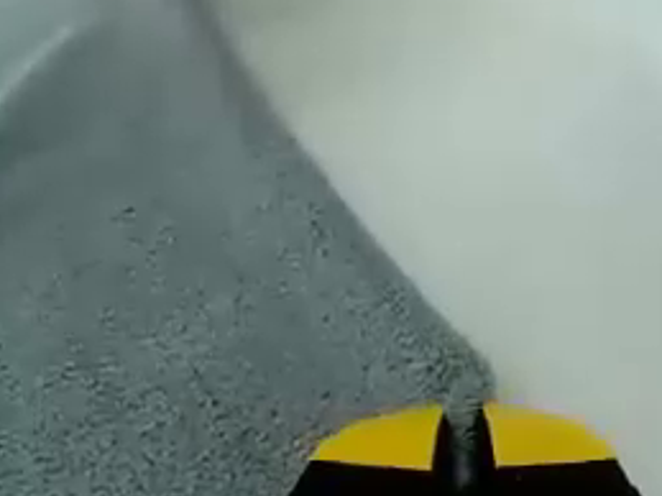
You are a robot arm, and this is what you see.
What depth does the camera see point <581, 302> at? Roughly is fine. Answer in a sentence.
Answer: It's about 16 cm away.
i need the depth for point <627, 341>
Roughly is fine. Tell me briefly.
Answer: 15 cm, roughly.
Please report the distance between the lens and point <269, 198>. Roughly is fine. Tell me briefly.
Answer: Somewhere near 15 cm.
